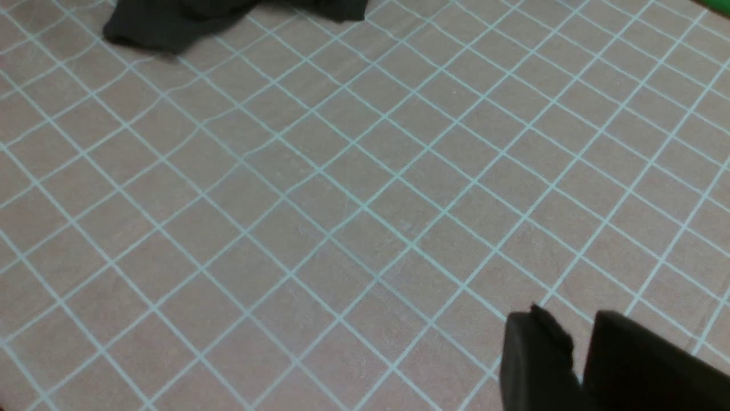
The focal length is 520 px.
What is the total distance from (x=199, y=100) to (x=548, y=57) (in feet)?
1.002

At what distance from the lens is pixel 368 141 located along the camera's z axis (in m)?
0.408

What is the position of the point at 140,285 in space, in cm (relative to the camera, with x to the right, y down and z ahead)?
(-15.4, 4.6, 34.2)

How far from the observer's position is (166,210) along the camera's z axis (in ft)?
1.213

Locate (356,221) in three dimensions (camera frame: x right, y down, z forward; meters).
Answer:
(-0.013, 0.004, 0.373)

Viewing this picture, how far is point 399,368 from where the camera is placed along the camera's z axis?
1.062 ft

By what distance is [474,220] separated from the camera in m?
0.379

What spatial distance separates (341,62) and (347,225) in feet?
0.521

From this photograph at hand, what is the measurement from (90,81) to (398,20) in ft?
0.878

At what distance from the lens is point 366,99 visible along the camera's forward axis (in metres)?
0.429

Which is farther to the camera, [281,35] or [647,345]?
[281,35]

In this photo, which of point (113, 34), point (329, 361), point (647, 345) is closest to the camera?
point (647, 345)

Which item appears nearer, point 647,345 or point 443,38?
point 647,345

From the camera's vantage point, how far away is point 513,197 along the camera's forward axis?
0.391 meters

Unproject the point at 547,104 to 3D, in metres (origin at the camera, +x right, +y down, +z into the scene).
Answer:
(0.146, -0.094, 0.438)

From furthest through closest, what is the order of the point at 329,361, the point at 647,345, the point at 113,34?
the point at 113,34
the point at 329,361
the point at 647,345

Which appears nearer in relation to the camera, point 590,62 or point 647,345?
point 647,345

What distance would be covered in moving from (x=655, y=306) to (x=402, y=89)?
251mm

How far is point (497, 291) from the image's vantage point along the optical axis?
35.2cm

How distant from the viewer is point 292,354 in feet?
1.067

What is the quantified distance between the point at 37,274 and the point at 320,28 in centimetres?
29.6

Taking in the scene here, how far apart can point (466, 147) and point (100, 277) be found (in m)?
0.279

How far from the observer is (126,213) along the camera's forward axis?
1.204 ft
